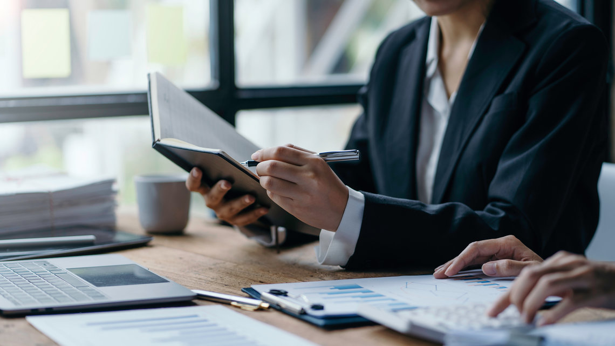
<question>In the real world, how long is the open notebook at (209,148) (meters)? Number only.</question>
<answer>0.356</answer>
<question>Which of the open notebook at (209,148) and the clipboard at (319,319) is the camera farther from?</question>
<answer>open notebook</answer>
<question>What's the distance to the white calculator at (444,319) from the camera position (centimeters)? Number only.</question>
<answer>112.6</answer>
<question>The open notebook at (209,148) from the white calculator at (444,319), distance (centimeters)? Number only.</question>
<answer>57.3</answer>
